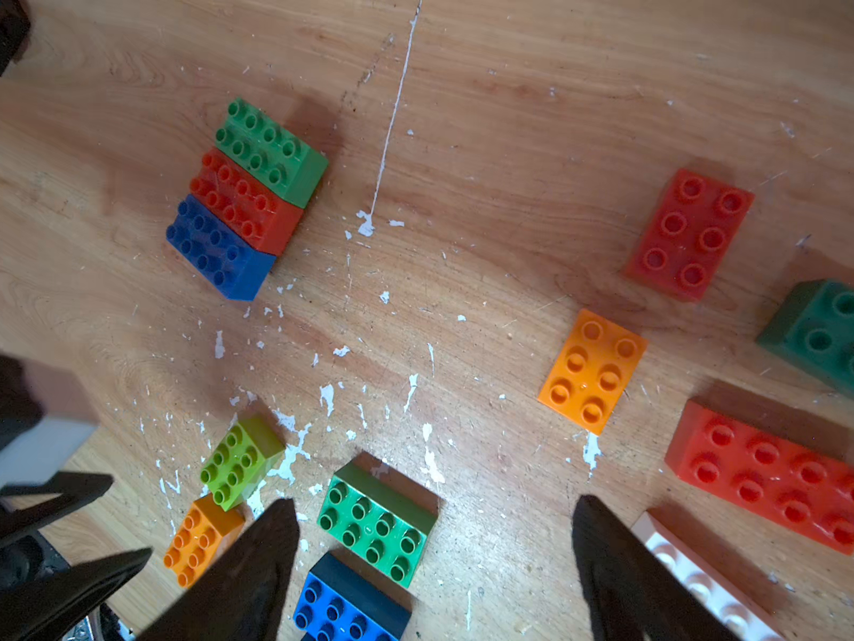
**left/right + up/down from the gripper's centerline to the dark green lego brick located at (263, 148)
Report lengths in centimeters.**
10.3 cm left and 7.4 cm up should do it.

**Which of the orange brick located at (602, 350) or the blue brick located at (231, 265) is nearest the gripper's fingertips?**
That's the orange brick.

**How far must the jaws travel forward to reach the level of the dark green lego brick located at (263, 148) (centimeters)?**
Estimated 16.3 cm.

